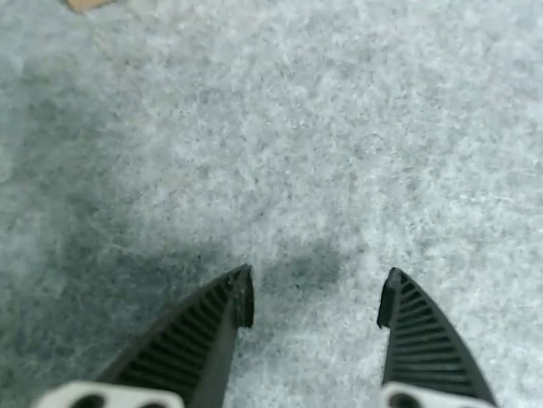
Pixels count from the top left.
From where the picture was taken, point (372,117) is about 16.0 cm away.
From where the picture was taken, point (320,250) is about 14.7 cm away.
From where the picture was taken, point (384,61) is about 16.6 cm away.
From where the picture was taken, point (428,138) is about 15.9 cm away.
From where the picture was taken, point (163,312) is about 14.0 cm away.
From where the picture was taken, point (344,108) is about 16.1 cm away.
